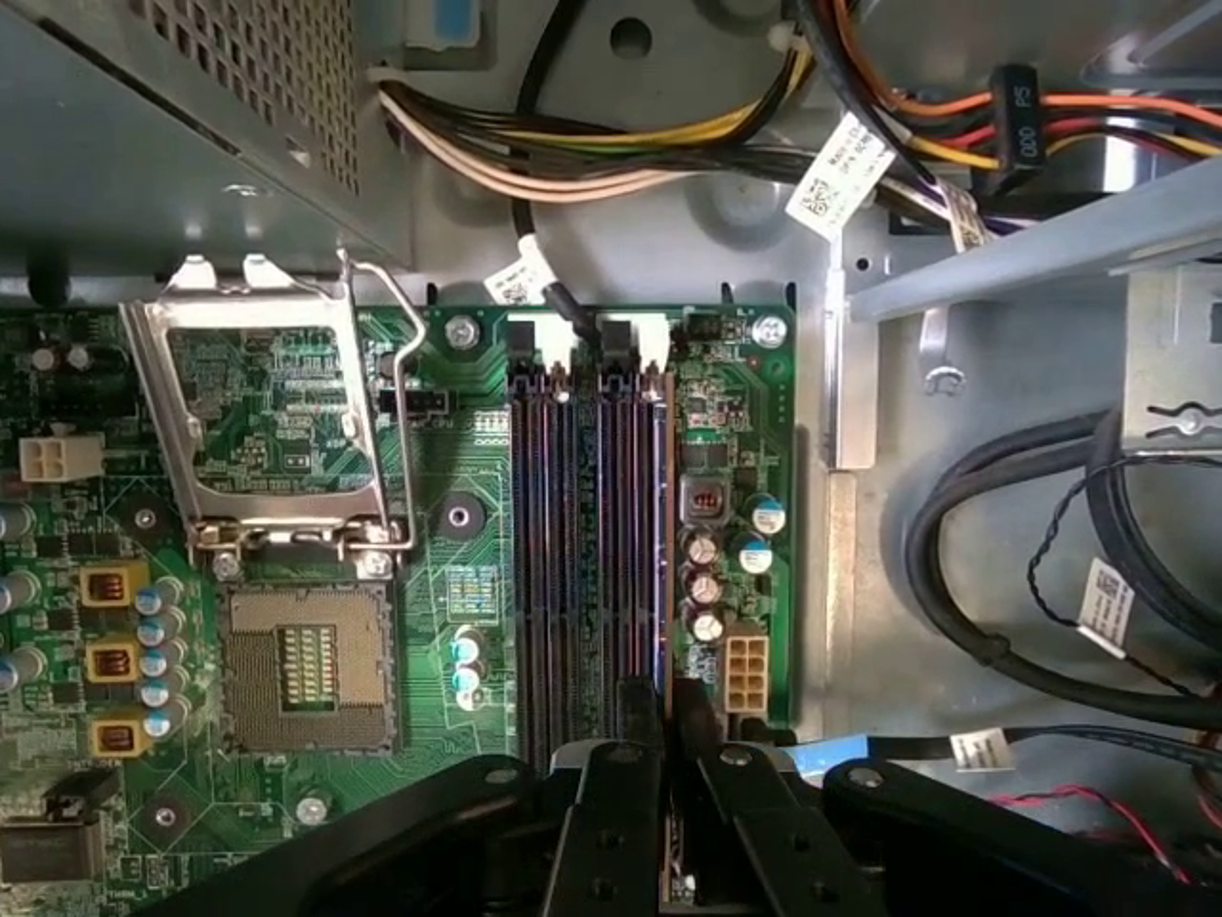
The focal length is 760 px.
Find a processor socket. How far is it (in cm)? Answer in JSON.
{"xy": [308, 661], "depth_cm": 18.2}
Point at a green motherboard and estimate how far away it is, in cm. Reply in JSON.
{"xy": [745, 411], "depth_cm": 18.0}
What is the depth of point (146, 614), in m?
0.18
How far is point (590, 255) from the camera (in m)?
0.18
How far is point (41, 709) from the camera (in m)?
0.18
